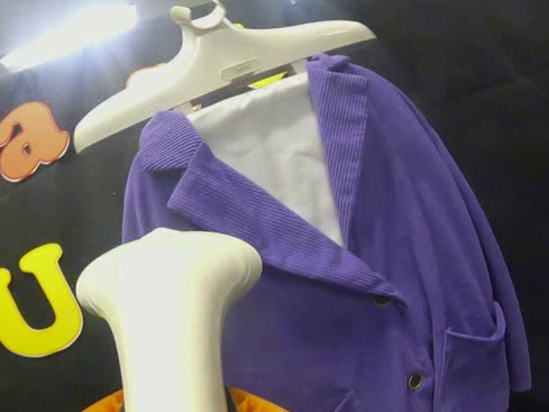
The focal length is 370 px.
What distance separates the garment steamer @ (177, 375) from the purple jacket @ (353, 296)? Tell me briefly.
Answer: The distance separating the garment steamer @ (177, 375) and the purple jacket @ (353, 296) is roughly 269 millimeters.
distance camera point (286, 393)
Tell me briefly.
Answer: Point (286, 393) sits 334 millimeters from the camera.
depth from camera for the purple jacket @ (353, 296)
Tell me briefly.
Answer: The purple jacket @ (353, 296) is at a depth of 349 millimeters.
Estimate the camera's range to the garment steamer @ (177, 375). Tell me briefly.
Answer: Seen from the camera, the garment steamer @ (177, 375) lies at a depth of 106 millimeters.
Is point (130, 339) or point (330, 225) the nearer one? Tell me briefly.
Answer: Comparing point (130, 339) with point (330, 225), the nearer to the camera is point (130, 339).
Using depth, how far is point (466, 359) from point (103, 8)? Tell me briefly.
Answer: The Euclidean distance from point (466, 359) to point (103, 8) measures 3221 millimeters.
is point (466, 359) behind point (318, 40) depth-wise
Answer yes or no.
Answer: no
